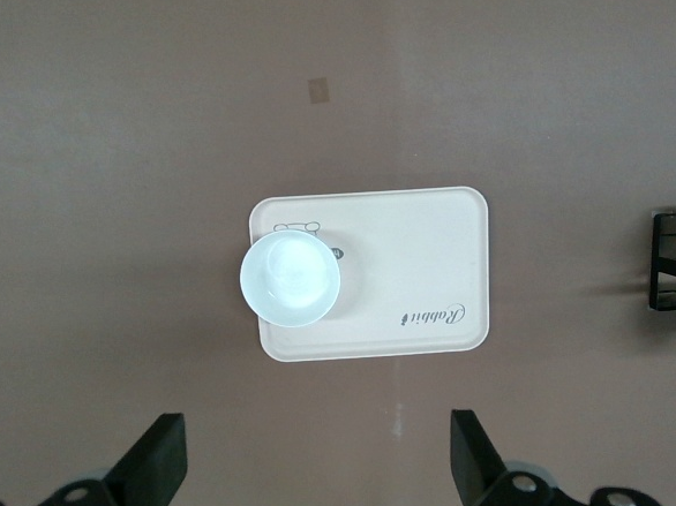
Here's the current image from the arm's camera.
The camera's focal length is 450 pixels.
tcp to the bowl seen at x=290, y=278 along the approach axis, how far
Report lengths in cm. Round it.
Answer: About 41 cm along the axis.
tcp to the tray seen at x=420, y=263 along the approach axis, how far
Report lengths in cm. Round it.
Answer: About 43 cm along the axis.
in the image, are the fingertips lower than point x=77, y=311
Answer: Yes.
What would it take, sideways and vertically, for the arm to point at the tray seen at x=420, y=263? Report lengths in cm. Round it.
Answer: I'd say 10 cm right and 1 cm up.
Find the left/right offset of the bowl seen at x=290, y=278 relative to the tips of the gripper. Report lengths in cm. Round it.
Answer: 7 cm left.
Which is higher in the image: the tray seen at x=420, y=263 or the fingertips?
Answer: The tray seen at x=420, y=263 is higher in the image.
